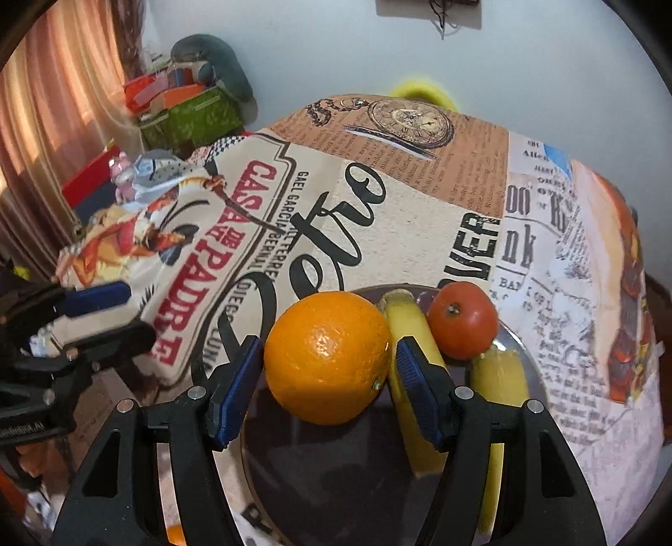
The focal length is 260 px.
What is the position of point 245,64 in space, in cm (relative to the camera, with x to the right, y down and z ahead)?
(-44.0, -114.2, 98.3)

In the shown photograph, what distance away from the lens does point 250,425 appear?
121mm

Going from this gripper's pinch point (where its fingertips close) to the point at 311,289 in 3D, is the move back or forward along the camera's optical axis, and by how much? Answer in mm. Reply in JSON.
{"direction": "forward", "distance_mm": 77}

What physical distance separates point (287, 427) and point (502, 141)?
44.8 cm

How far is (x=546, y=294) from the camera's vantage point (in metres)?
0.173

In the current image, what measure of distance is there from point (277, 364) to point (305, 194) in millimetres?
216

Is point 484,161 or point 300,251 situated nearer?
point 300,251

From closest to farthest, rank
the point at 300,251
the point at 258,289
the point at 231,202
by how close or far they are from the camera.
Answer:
1. the point at 258,289
2. the point at 300,251
3. the point at 231,202

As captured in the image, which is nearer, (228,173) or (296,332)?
(296,332)

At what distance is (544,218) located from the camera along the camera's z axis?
0.206 metres

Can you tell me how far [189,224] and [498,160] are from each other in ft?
1.306

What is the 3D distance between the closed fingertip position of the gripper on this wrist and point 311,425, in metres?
0.050

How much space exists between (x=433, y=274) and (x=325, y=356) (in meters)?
0.147

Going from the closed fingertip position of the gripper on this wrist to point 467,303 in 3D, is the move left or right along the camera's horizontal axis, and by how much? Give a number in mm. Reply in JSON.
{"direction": "right", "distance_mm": 80}

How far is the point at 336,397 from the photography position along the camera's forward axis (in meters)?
0.097

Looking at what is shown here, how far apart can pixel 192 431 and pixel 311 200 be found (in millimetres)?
250

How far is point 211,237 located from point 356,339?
197mm

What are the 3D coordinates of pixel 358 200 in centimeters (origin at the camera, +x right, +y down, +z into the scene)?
(3.2, -8.2, 26.4)

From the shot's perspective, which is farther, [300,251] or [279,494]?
[300,251]

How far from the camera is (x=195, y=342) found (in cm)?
17.7

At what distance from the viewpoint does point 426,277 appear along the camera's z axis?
0.685ft

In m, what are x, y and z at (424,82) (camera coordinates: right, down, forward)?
(0.398, -0.808, 0.795)

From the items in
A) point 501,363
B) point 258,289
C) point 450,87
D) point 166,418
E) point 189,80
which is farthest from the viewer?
point 189,80

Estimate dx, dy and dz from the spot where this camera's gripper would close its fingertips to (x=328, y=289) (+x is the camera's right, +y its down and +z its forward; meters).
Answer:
(-0.001, -0.028, 0.078)

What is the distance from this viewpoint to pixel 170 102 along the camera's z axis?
33.74 inches

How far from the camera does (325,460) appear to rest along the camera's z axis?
0.121 metres

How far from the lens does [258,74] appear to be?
1020 millimetres
